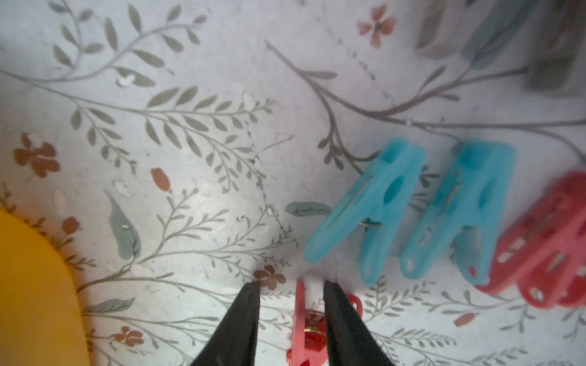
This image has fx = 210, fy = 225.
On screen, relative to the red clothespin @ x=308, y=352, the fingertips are higher.
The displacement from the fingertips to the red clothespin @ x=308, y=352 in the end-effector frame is 0.01 meters right, 0.02 meters down and 0.01 meters back.
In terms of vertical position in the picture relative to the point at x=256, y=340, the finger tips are further up.
